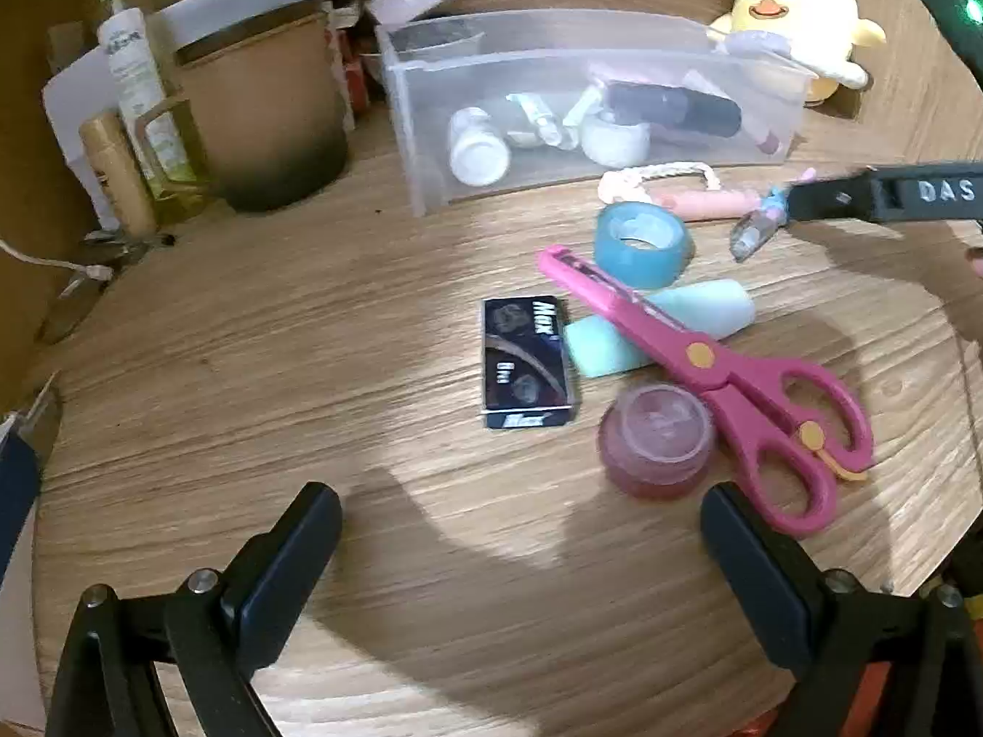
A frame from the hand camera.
Prompt: Which way in the image should the pink jar be dragged so it ends up nearer the brown mug, left or right?
(a) left (b) right
Response: (a) left

Prompt: Would the pink jar need a longer hook than the brown mug to pull it in to the camera?
(a) no (b) yes
Response: (a) no

Prompt: If this image loads line by line from the top down, which of the brown mug or the mint eraser appears on screen first?
(a) the mint eraser (b) the brown mug
Response: (b) the brown mug

Prompt: Wiping the photo from its left edge toward its right edge, which gets reached sooner, the mint eraser or the brown mug?
(a) the mint eraser (b) the brown mug
Response: (b) the brown mug

Prompt: In a Cartesian frame with y pointing up over the image, would subtracting the y of the brown mug from the y of the pink jar give a negative or positive number?
(a) positive (b) negative
Response: (b) negative

Prompt: With fake shallow focus locked on the nearest part of the scene, which of the brown mug or the pink jar would look softer?
(a) the pink jar (b) the brown mug
Response: (b) the brown mug

